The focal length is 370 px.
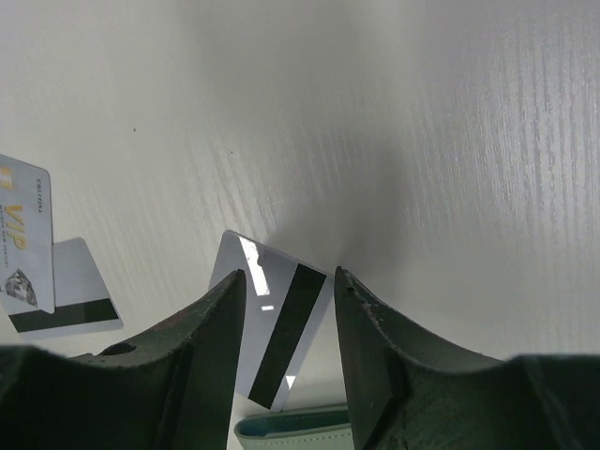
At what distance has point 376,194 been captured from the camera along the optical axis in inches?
5.30

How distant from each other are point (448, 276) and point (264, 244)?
2.89 inches

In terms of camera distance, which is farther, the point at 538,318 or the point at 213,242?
the point at 213,242

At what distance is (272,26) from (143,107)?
0.207 ft

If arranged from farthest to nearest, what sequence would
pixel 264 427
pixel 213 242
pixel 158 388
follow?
pixel 264 427, pixel 213 242, pixel 158 388

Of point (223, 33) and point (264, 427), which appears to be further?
point (264, 427)

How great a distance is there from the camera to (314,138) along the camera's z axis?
13.5 centimetres

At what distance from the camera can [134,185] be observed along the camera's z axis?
164 mm

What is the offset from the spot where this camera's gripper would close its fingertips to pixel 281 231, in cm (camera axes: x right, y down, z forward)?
(-0.4, -1.9, 0.2)

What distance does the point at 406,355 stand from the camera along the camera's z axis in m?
0.067

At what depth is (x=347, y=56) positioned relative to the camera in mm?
122

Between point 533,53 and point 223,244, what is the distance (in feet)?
0.426

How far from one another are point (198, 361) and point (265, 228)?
8.3cm

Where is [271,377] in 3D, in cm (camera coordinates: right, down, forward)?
(-1.4, 7.3, 17.9)

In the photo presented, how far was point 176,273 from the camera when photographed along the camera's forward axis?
17.4cm

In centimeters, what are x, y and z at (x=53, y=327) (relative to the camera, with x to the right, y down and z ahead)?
(-14.5, 5.9, 21.4)

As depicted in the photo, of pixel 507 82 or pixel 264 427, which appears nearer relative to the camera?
pixel 507 82

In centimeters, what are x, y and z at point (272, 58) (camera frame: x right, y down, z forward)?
(-1.0, -6.0, 12.9)

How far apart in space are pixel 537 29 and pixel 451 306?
95mm

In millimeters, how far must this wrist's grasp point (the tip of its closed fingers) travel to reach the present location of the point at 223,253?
34

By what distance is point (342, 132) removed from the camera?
0.429 feet

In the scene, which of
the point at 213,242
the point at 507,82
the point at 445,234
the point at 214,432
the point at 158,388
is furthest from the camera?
the point at 213,242

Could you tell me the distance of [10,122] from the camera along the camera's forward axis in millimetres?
173

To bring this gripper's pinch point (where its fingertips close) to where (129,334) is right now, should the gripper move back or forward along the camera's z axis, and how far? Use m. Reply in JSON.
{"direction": "forward", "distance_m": 0.049}

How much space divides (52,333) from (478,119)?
0.815 feet

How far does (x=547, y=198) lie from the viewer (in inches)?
4.69

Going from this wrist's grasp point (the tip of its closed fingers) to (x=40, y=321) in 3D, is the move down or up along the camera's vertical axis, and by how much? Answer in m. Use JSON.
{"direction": "down", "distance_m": 0.035}
